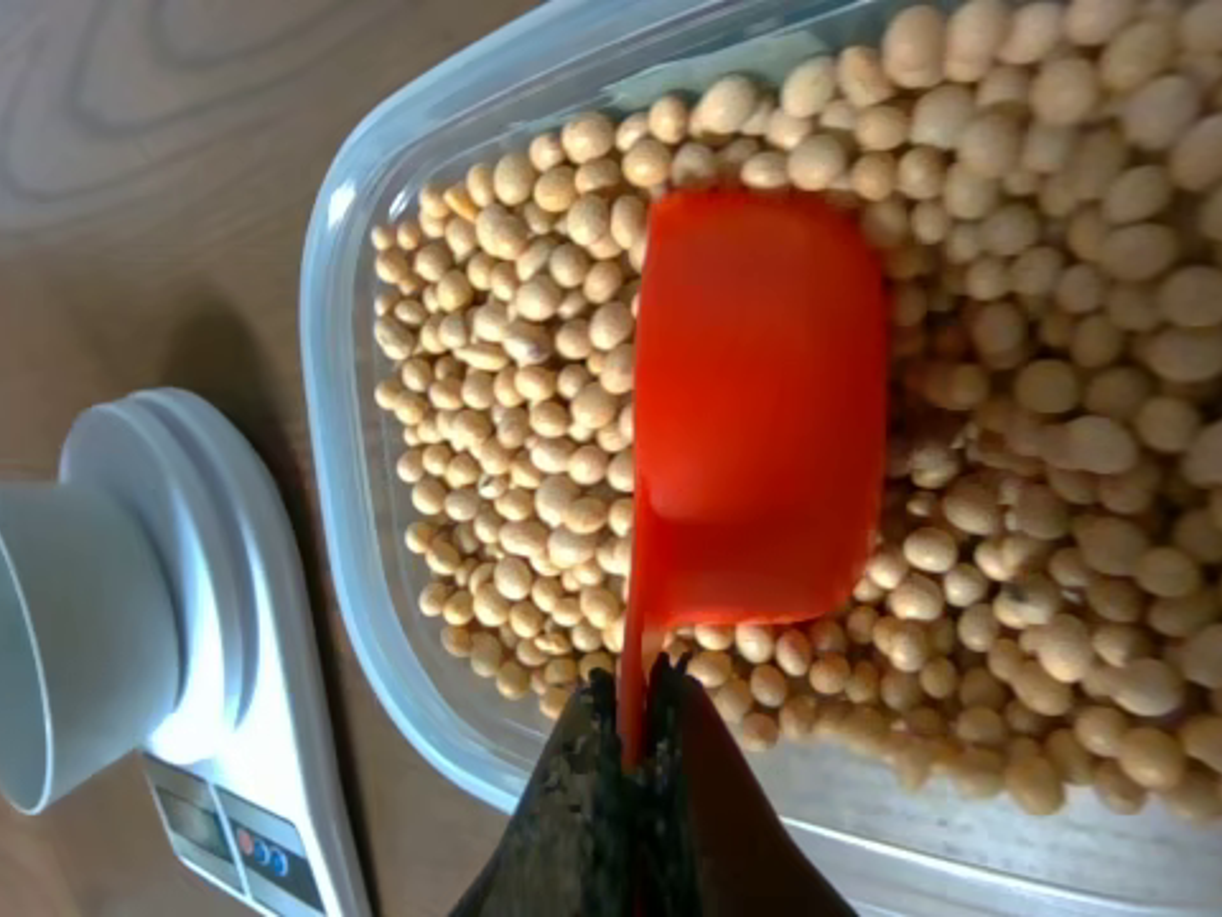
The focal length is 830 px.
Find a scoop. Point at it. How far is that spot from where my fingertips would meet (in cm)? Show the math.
Where the fingertips would meet: pixel (611, 758), depth ≈ 9.5 cm
Scoop: pixel (759, 370), depth ≈ 9.7 cm
Ahead = object depth - fingertip depth = 9.7 - 9.5 = 0.2 cm
Right of the fingertips ≈ 1.7 cm
Down from the fingertips ≈ -4.5 cm
Total distance = √(ahead² + right² + down²) = √(0.2² + 1.7² + (-4.5)²) = 4.8 cm
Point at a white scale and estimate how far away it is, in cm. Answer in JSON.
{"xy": [240, 750], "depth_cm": 30.9}
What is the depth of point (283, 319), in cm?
28.9
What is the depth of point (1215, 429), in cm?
8.5
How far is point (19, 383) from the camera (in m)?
0.48
